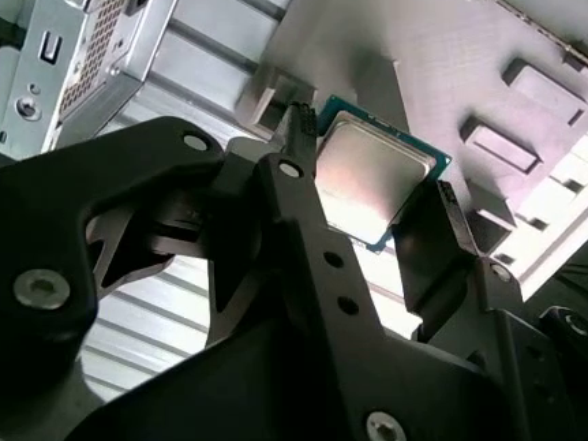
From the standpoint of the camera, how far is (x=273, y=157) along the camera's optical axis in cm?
11.3

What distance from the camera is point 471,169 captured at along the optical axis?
385 mm

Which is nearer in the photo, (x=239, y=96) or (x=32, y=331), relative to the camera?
(x=32, y=331)

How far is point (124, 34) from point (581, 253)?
1412 mm

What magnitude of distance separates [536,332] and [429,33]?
0.910 ft

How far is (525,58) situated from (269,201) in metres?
0.30

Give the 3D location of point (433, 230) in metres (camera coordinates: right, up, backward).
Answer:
(0.036, -0.002, -0.138)

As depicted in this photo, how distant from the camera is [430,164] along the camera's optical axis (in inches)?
5.62

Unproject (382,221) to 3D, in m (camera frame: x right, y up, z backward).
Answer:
(0.026, 0.000, -0.154)

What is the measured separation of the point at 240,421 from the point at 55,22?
16.5 cm

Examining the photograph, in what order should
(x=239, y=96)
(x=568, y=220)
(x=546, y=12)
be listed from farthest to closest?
(x=568, y=220)
(x=239, y=96)
(x=546, y=12)

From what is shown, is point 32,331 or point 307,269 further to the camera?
point 307,269

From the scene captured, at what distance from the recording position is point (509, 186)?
39.0cm

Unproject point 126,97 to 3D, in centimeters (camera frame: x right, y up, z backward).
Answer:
(-10.4, 7.7, -34.1)

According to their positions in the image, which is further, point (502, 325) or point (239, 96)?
point (239, 96)

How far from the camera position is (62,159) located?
89 mm

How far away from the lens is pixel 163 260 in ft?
0.35

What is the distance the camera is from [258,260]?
0.10m

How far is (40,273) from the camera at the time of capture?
0.07m

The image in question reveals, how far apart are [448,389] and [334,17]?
295mm

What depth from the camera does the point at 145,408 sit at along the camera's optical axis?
2.45 inches

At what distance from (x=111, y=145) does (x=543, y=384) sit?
0.08m

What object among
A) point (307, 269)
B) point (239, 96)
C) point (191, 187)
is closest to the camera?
point (307, 269)
